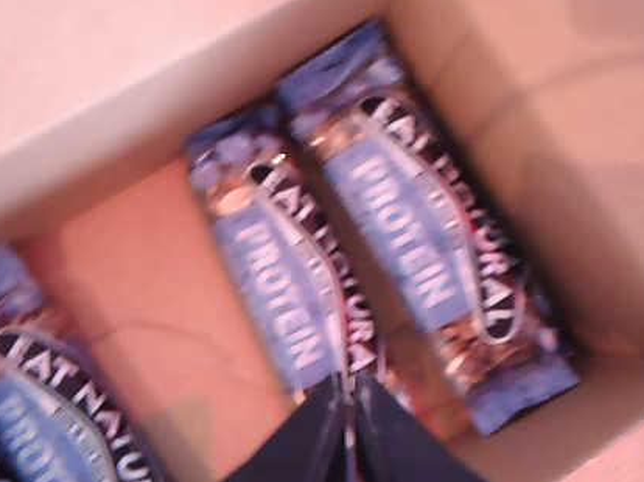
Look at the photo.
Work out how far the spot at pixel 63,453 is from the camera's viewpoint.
Approximately 23.5 centimeters
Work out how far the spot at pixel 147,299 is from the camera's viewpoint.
Approximately 26.2 centimeters
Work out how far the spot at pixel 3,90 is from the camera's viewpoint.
Approximately 17.7 centimeters
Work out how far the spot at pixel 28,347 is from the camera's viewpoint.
Approximately 24.0 centimeters
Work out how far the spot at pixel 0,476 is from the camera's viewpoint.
Approximately 23.3 centimeters
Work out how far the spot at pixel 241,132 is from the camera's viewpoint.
Approximately 25.2 centimeters
